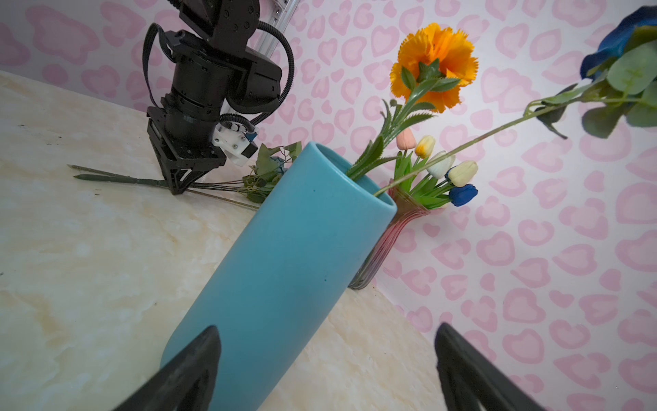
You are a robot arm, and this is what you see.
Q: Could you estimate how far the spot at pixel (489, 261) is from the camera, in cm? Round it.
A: 51 cm.
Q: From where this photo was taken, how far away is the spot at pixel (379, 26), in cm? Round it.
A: 58 cm.
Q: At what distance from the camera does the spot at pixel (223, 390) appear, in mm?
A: 157 mm.
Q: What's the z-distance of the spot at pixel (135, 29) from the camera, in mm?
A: 478 mm.
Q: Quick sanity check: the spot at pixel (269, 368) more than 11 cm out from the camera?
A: Yes.
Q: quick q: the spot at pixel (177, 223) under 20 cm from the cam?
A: No.
